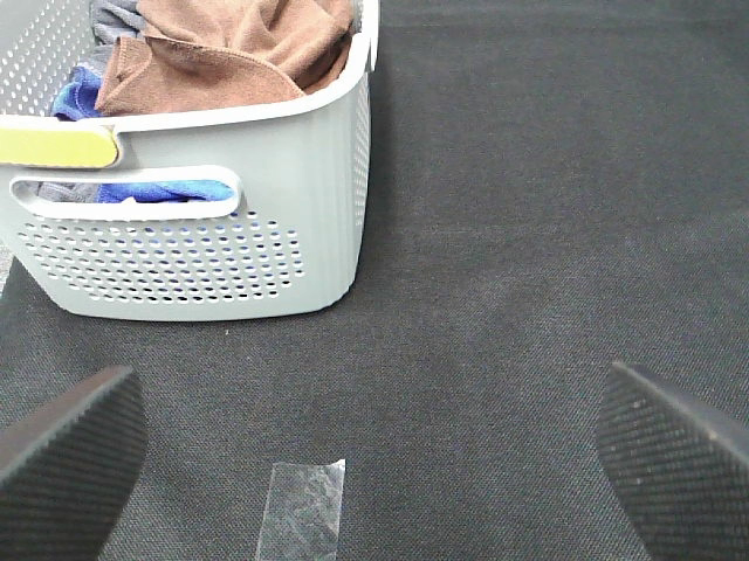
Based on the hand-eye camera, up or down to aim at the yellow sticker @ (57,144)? Should be up.
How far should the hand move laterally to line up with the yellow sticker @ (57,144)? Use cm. It's 14.5 cm left.
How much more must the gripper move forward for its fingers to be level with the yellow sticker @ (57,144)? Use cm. About 17.4 cm, forward only.
